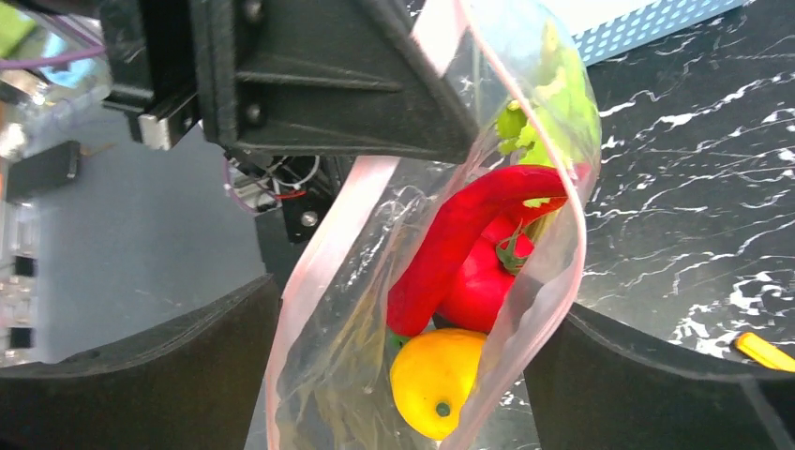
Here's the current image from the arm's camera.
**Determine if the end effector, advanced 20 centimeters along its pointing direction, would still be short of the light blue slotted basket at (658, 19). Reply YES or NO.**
YES

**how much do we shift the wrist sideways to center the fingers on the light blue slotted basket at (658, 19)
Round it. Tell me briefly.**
28 centimeters to the right, approximately.

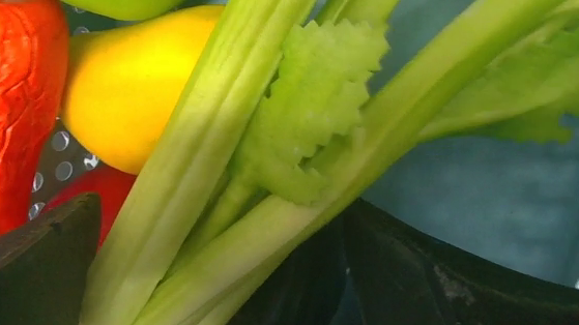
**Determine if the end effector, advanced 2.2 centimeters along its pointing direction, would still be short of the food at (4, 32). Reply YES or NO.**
YES

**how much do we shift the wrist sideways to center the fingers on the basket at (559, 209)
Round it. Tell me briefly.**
11 centimeters to the right, approximately.

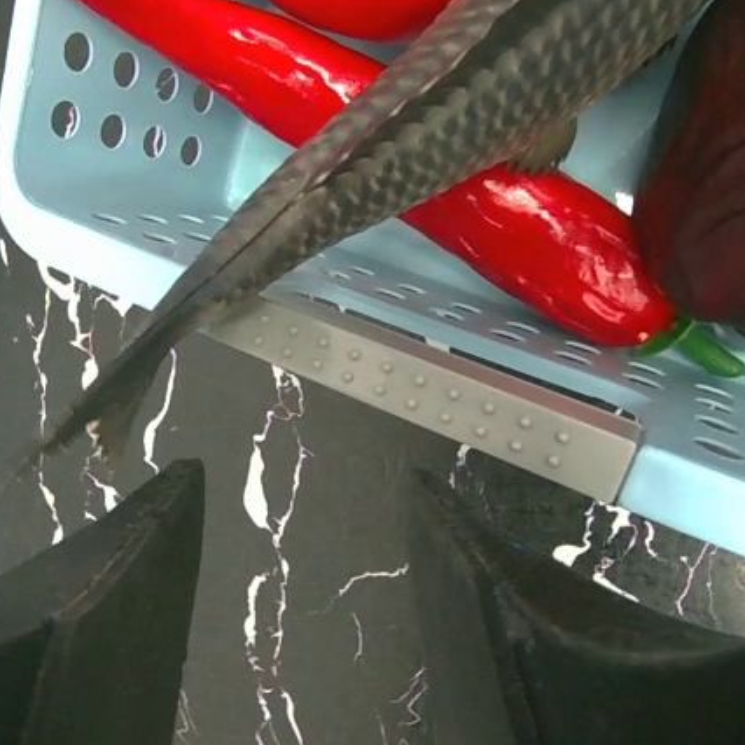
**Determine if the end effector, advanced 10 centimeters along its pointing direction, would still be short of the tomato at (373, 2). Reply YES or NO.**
NO

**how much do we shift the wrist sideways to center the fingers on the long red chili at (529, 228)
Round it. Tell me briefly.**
5 centimeters to the right, approximately.

